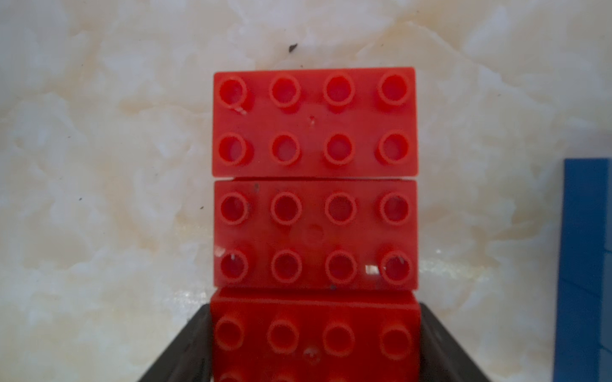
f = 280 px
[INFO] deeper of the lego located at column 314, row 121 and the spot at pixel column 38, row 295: the spot at pixel column 38, row 295
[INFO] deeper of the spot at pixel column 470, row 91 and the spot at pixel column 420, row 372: the spot at pixel column 470, row 91
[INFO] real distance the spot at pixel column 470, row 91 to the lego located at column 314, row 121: 8cm
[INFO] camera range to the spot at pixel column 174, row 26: 13cm
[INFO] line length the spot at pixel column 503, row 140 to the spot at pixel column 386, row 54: 6cm
